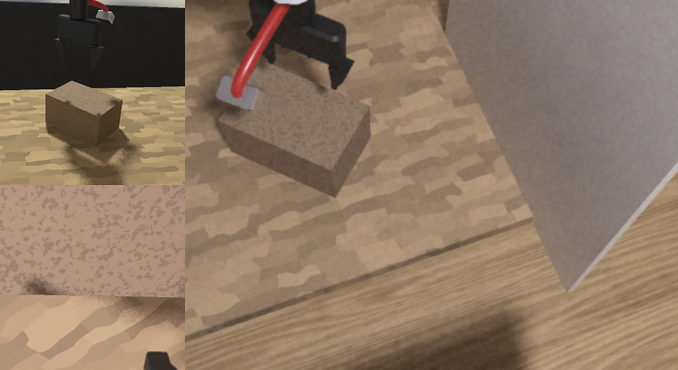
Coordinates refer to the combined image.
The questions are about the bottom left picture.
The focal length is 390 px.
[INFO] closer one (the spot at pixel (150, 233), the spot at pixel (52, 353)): The spot at pixel (150, 233).
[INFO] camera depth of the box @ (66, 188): 197 mm.
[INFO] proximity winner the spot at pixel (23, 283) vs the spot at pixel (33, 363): The spot at pixel (23, 283).
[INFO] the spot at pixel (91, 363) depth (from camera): 416 mm.
